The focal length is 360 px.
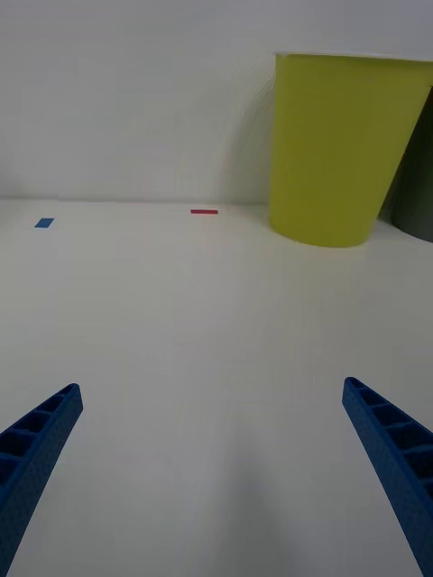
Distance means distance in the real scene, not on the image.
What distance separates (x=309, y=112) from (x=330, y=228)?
15.2 centimetres

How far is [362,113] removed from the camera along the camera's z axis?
400 millimetres

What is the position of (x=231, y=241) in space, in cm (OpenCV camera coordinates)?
(2.3, -7.0, 50.6)

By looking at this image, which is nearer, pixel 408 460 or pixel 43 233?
pixel 408 460

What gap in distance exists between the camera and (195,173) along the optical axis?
60.7cm

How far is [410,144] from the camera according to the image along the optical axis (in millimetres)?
541

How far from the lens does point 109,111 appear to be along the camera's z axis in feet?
1.788

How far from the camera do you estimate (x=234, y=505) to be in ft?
0.653

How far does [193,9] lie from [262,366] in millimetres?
506

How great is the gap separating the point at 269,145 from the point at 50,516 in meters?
0.575

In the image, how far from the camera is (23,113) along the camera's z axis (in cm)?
53.8

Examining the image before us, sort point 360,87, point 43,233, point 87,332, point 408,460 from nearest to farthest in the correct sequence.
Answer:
point 408,460
point 87,332
point 360,87
point 43,233

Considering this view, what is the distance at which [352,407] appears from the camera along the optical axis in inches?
5.54

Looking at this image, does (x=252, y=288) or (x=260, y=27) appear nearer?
(x=252, y=288)

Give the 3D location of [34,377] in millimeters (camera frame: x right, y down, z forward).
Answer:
(-137, 66, 268)

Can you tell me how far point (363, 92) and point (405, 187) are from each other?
0.776ft

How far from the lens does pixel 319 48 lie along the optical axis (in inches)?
20.99

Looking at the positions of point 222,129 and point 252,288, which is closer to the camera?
point 252,288

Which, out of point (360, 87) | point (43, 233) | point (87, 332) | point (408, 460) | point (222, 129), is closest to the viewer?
point (408, 460)

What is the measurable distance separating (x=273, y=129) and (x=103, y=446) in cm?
44.4

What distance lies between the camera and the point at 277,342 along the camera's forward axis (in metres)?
0.324

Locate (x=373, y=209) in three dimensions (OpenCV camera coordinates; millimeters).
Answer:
(217, -111, 483)

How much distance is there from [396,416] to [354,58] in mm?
392
